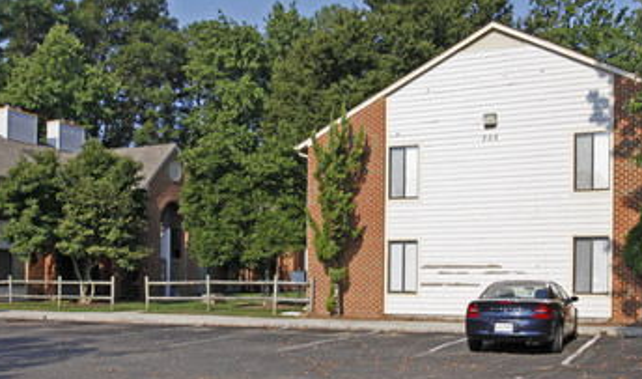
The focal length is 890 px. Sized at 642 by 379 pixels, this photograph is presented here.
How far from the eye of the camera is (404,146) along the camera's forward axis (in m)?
27.1

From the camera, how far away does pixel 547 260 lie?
2504 cm

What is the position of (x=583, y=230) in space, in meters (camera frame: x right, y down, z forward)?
(7.16, 1.11, 24.61)

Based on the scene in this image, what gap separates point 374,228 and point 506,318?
1089 cm

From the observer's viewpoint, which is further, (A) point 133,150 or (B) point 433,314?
(A) point 133,150

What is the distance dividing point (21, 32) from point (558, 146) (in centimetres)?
5802

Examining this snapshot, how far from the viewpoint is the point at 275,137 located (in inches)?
1789

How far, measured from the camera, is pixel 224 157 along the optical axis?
117ft

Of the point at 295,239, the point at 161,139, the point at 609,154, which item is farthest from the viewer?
the point at 161,139

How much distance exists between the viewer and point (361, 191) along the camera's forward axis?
2768 cm

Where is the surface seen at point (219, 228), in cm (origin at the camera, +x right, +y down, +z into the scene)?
(-407, 156, 3539)

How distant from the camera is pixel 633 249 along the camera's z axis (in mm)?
23361

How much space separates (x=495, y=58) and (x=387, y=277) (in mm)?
7283

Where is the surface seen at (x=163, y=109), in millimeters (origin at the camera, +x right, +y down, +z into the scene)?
(-12294, -6260, 68424)

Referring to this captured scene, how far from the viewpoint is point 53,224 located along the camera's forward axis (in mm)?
35783

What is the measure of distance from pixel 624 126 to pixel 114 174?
20.2 m

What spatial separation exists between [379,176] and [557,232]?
5.60 meters

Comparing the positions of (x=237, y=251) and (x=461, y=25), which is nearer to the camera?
(x=237, y=251)

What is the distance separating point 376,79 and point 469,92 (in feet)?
58.8

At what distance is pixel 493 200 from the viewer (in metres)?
25.8

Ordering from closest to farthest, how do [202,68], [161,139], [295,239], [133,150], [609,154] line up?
[609,154]
[295,239]
[133,150]
[202,68]
[161,139]

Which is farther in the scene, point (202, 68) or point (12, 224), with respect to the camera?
point (202, 68)

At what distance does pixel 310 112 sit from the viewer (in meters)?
44.3
